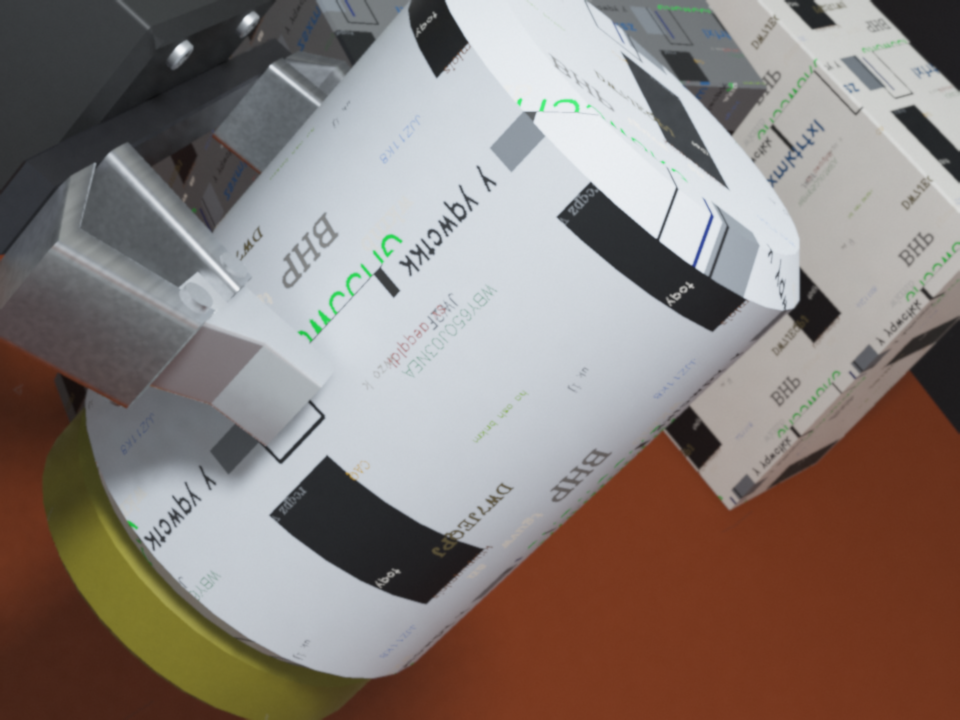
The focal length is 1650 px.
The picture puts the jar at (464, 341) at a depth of 24 centimetres.
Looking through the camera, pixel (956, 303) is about 60 centimetres away.
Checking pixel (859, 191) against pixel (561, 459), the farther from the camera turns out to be pixel (859, 191).
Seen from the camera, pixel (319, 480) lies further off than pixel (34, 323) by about 4 centimetres.
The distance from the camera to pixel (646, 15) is 46 centimetres.
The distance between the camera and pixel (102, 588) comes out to 27 centimetres.
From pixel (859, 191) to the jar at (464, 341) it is 36 centimetres.
